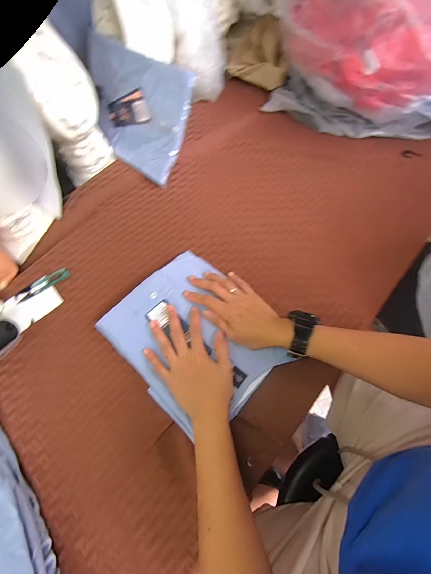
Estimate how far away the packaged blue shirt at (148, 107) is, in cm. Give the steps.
Endpoints: (92, 28), (162, 186)
Actual size ≈ 36.3 cm
Size in pixels = √((162 - 92)² + (186 - 28)²) = 173 px
Focal length ≈ 280 px
Distance from the camera = focal length × actual size / size in pixels = 280 × 36.3 / 173 = 58.8 cm
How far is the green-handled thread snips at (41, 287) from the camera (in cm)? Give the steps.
Endpoints: (14, 299), (68, 270)
Actual size ≈ 11.5 cm
Size in pixels = √((68 - 14)² + (299 - 270)²) = 61 px
Distance from the camera = focal length × actual size / size in pixels = 280 × 11.5 / 61 = 52.8 cm
